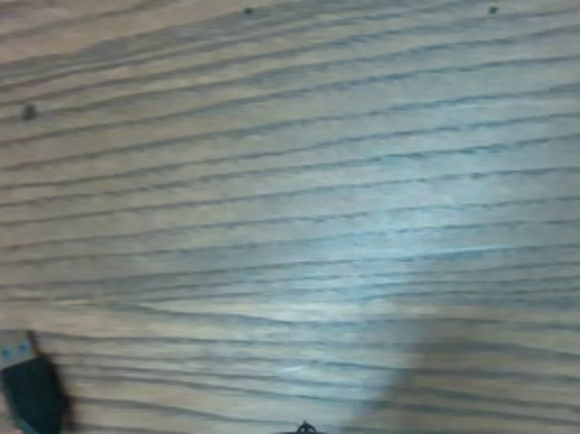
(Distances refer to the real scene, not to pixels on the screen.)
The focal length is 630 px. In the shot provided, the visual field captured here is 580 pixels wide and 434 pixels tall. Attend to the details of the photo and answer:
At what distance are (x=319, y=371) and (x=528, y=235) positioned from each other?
0.289ft

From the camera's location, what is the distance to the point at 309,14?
23.8cm

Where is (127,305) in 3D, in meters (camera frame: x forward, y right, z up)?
(0.241, -0.060, -0.033)

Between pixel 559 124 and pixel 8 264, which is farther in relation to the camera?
pixel 8 264

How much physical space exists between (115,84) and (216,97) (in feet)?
0.133

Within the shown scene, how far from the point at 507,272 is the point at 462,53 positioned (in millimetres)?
81

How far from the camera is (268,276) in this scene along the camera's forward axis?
0.231 meters

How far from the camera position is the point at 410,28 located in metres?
0.229

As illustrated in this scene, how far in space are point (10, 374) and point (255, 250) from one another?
0.101m

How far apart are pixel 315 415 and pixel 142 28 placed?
0.525 feet

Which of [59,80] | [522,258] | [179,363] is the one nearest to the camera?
[522,258]

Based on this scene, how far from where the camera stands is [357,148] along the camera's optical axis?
229 mm

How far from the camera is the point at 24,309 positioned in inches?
9.80

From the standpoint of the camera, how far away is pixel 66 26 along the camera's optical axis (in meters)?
0.258

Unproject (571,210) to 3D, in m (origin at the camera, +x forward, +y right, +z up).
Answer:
(0.211, 0.098, 0.002)

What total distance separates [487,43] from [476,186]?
53mm

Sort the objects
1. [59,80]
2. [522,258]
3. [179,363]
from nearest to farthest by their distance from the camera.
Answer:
[522,258] → [179,363] → [59,80]

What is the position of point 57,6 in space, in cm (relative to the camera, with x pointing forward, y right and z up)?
(26.0, -9.0, 8.2)

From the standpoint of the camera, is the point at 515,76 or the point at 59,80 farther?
the point at 59,80

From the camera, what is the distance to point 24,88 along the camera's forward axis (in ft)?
0.848

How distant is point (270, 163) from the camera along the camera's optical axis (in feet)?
0.770

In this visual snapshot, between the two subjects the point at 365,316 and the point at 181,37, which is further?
the point at 181,37

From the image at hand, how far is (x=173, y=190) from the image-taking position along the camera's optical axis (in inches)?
9.50
